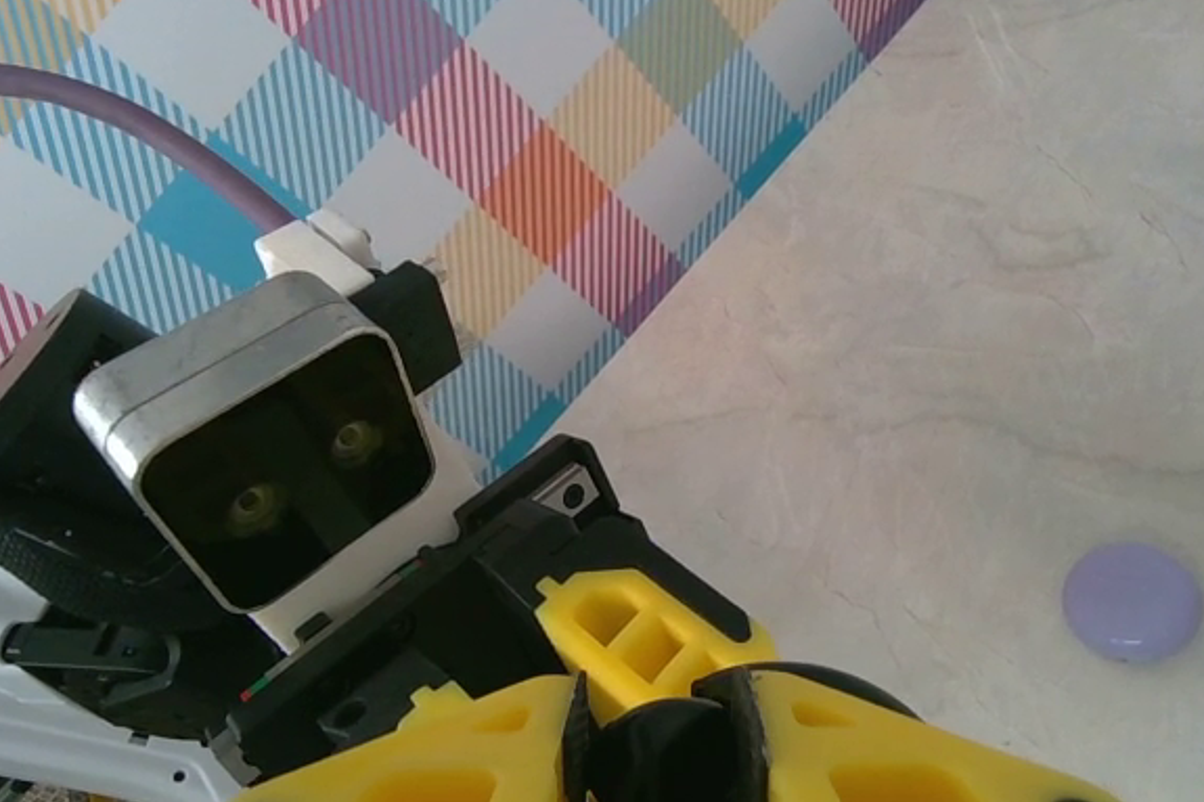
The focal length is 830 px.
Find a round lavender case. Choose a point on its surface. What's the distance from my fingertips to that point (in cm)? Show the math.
Where the fingertips would meet: at (660, 717), depth ≈ 9.3 cm
Round lavender case: at (1129, 597), depth ≈ 32.9 cm
Forward = object depth - fingertip depth = 32.9 - 9.3 = 23.6 cm
Right of the fingertips ≈ 19.3 cm
Down from the fingertips ≈ 4.2 cm
Total distance = sqrt(forward^2 + right^2 + down^2) = sqrt(23.6^2 + 19.3^2 + 4.2^2) = 30.8 cm
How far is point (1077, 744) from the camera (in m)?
0.33
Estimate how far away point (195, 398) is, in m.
0.11
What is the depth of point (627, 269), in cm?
76.5
